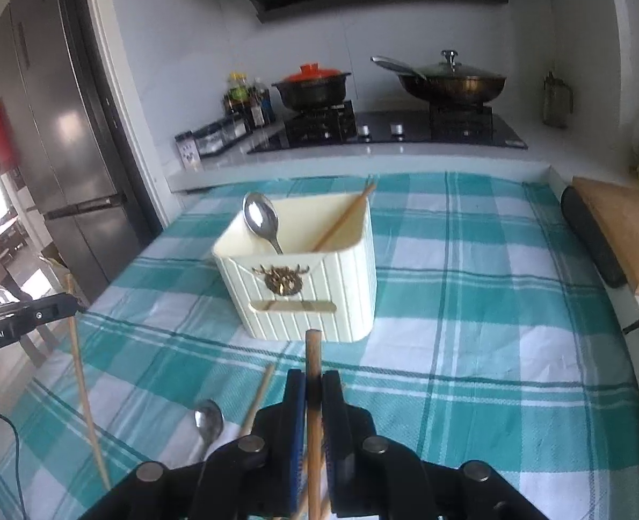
estimated 3D distance, the point at (506,57) to the point at (286,59): 82.4 cm
farther from camera (the point at (286,59) vs the point at (174,312)): the point at (286,59)
the point at (479,163) minus the point at (199,382) depth: 27.7 cm
real distance the point at (174,312) to the point at (479,163): 65.3 cm
the point at (31,270) vs the point at (311,119) farther: the point at (31,270)
